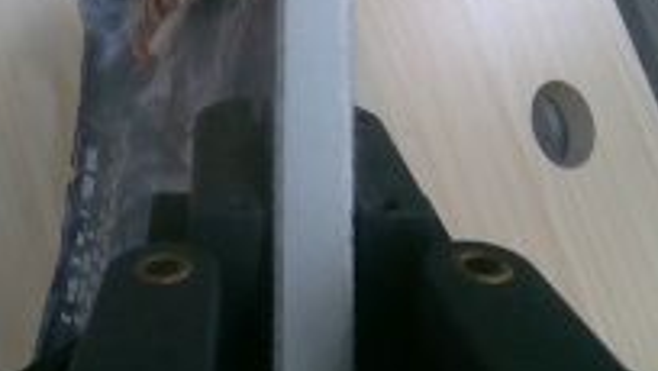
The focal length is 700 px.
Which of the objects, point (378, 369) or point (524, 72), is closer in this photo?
point (378, 369)

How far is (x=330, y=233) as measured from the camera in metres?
0.07

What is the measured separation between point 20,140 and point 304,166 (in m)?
0.21

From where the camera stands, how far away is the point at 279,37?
0.08 m

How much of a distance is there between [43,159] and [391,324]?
211 mm

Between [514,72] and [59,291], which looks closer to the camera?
[59,291]

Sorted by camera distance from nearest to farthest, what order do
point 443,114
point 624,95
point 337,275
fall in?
point 337,275
point 443,114
point 624,95

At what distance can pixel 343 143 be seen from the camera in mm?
76

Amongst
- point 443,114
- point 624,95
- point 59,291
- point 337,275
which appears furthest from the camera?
point 624,95

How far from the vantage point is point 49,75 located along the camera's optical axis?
260mm

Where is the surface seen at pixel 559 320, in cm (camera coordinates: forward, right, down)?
(6.8, 2.0, 1.2)

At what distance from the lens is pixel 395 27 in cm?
35.9

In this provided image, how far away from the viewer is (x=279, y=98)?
75 mm

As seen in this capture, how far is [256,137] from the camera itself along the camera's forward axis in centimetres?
9.0

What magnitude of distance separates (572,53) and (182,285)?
406 mm

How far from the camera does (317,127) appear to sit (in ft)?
0.25

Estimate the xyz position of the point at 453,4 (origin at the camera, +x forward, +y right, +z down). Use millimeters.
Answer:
(383, 66, -98)

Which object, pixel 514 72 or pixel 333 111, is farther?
pixel 514 72

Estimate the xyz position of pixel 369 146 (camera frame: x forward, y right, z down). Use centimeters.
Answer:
(9.2, 0.5, -0.5)

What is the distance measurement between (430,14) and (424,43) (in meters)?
0.02

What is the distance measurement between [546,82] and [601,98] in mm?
46

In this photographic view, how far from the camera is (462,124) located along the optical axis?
0.38 meters

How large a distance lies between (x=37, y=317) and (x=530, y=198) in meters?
0.26
